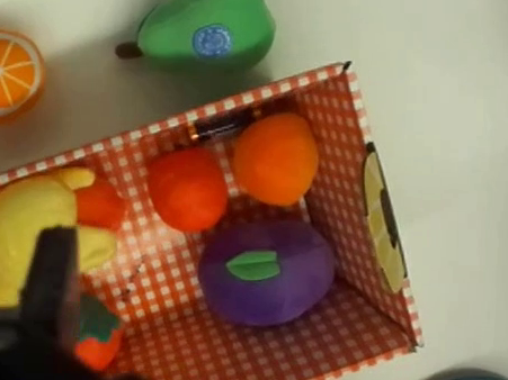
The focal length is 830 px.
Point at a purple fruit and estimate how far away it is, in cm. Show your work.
Location: (267, 272)
Endpoints: (199, 277), (333, 269)
Size in pixels = √((333 - 199)² + (277 - 269)²) = 134 px
Real size ≈ 8.3 cm
Distance from the camera = focal length · real size / size in pixels = 830 · 8.3 / 134 = 51.4 cm
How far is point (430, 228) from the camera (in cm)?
58.4
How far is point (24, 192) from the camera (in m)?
0.436
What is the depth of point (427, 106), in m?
0.562
